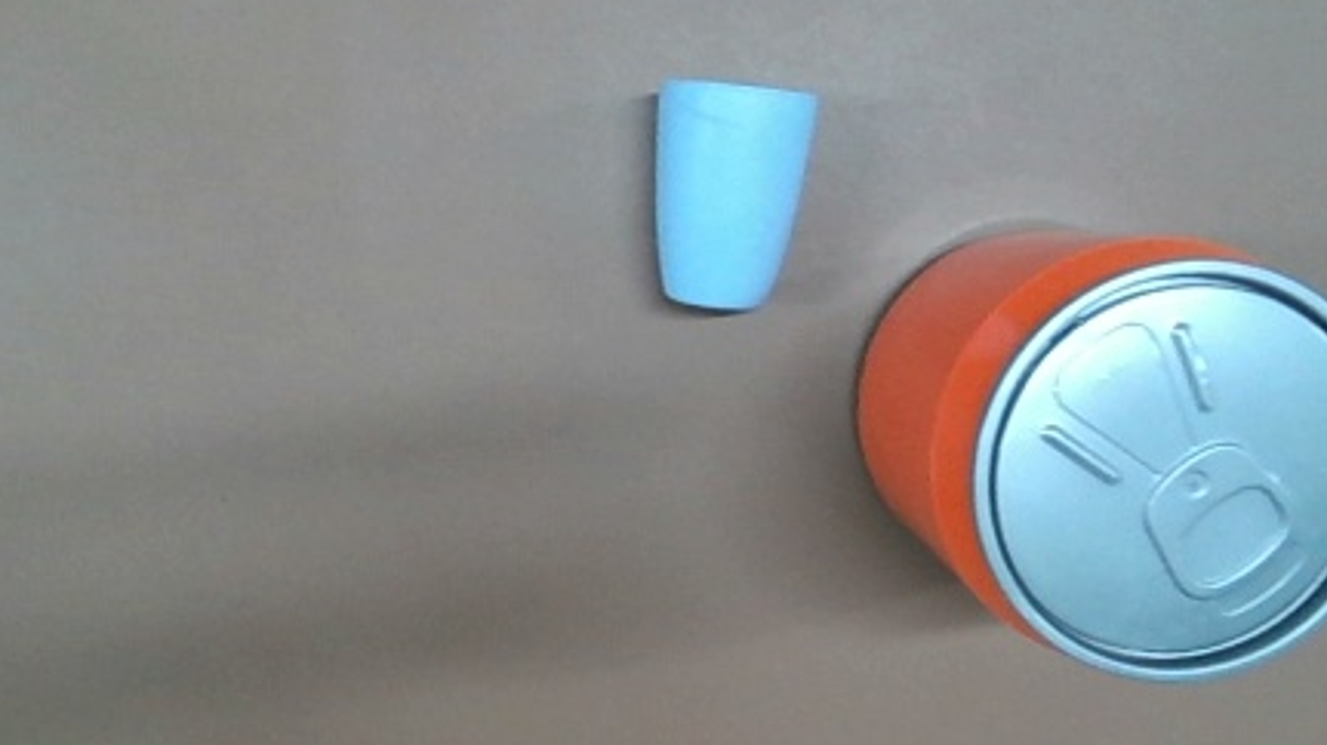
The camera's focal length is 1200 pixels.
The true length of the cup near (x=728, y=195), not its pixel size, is 11cm.
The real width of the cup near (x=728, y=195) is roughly 7cm.
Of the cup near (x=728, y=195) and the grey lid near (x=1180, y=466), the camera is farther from the cup.
